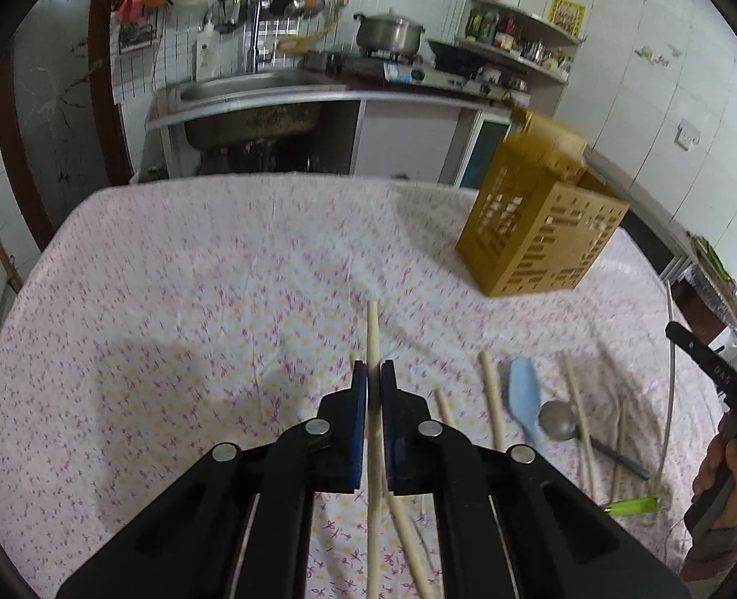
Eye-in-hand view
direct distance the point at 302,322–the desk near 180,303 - 10.5 centimeters.
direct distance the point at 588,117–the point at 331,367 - 205.5 centimeters.
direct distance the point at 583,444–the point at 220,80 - 128.0 centimeters.
